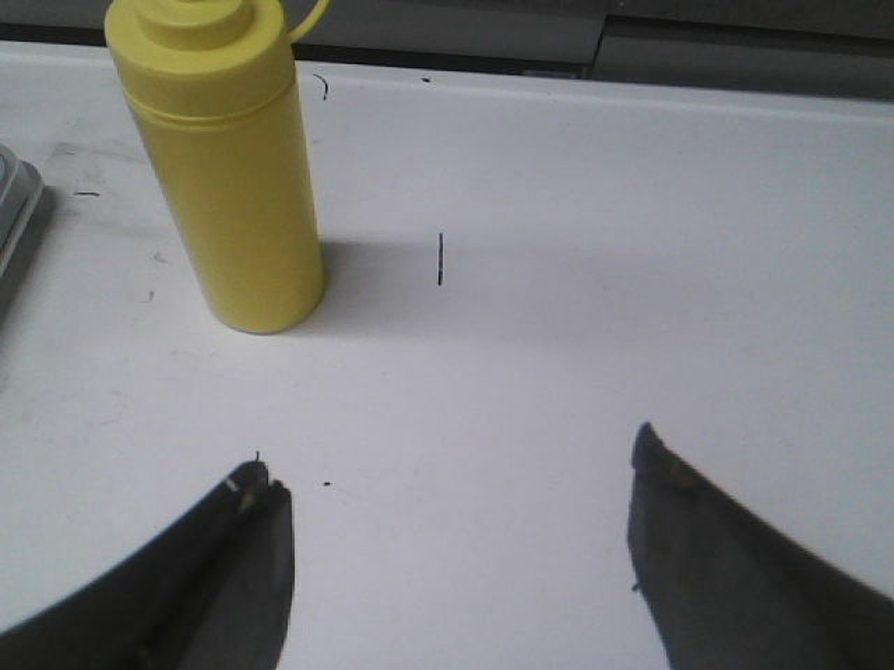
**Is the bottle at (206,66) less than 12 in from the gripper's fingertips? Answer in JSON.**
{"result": true}

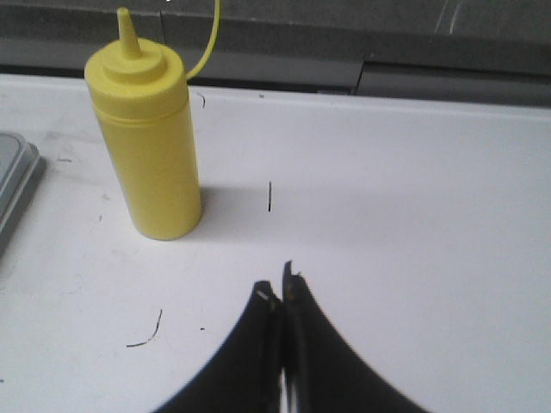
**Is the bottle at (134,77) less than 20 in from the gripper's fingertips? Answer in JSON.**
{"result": true}

